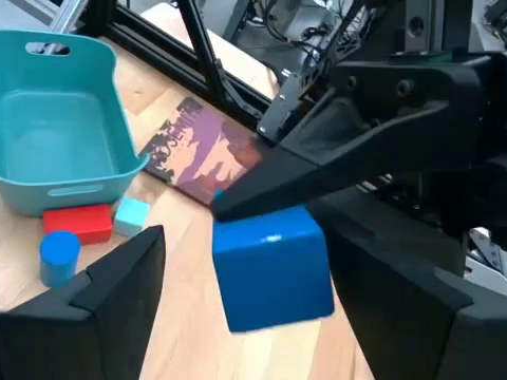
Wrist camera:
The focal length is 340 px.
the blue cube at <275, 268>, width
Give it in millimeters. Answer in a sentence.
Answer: To grasp the blue cube at <275, 268>, the gripper must open about 30 millimeters.
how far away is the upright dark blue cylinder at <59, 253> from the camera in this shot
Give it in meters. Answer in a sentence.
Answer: Seen from the camera, the upright dark blue cylinder at <59, 253> lies at a depth of 0.282 meters.
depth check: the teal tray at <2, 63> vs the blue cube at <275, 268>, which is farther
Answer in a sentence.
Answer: Of the teal tray at <2, 63> and the blue cube at <275, 268>, the more remote from the camera is the teal tray.
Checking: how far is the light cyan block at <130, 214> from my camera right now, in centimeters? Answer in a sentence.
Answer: Seen from the camera, the light cyan block at <130, 214> lies at a depth of 34.5 centimeters.
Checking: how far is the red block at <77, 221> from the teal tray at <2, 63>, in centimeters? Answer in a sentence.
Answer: From the red block at <77, 221> to the teal tray at <2, 63> it is 20.4 centimeters.
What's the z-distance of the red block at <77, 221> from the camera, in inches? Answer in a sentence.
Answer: The red block at <77, 221> is at a depth of 12.7 inches.
